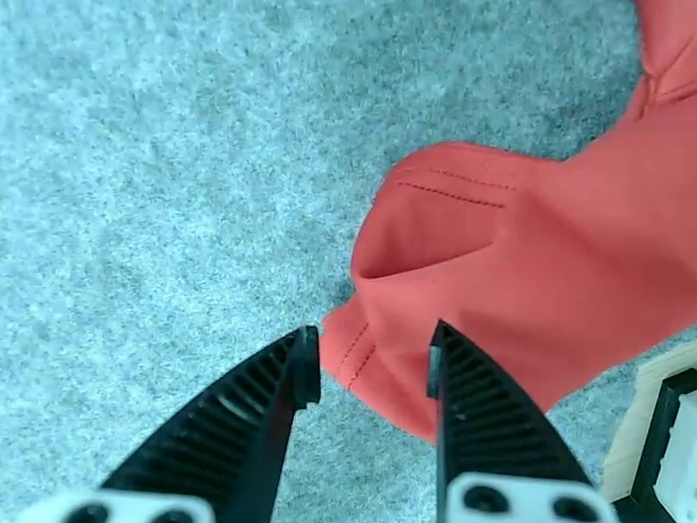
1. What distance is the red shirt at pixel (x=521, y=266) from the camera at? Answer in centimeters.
18.7 cm
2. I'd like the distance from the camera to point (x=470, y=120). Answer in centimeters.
18.6 cm
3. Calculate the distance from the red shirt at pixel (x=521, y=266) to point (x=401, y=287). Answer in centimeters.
4.4 cm
